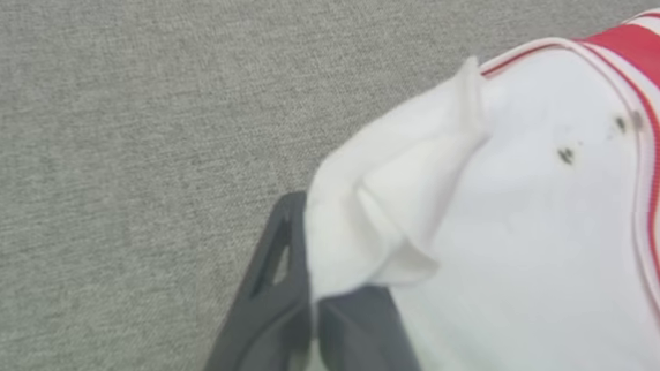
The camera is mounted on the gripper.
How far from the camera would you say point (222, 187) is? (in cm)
Its depth is about 16.6 centimeters.

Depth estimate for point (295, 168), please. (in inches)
6.8 inches.

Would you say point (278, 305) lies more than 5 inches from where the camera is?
No

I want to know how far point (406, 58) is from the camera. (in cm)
It's about 20.1 centimeters away.

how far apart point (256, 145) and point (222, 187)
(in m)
Roughly 0.018 meters in a straight line.

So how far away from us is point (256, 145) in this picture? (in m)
It's about 0.174 meters away.

